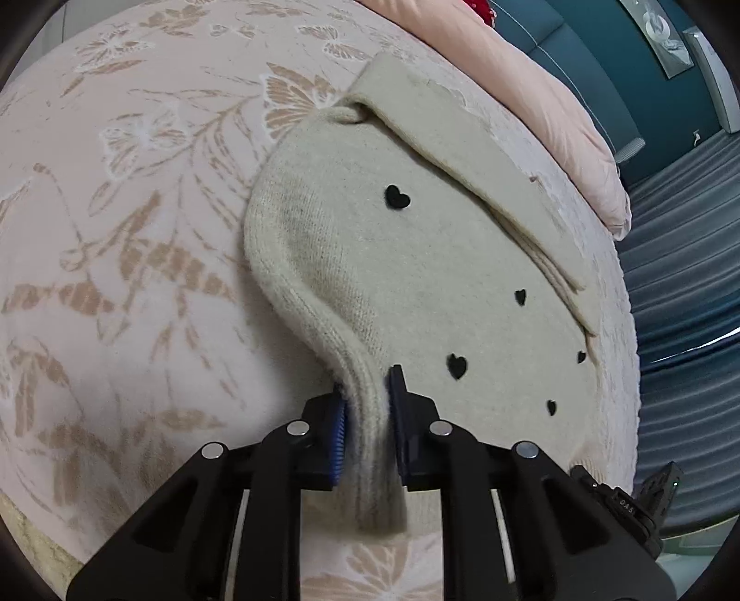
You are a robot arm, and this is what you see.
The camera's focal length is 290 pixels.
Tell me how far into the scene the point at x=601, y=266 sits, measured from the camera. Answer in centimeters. approximately 68.1 cm
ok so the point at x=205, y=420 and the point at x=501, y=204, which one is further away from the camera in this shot the point at x=501, y=204
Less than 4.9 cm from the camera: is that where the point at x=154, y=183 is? no
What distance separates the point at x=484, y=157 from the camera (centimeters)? approximately 30.2 cm
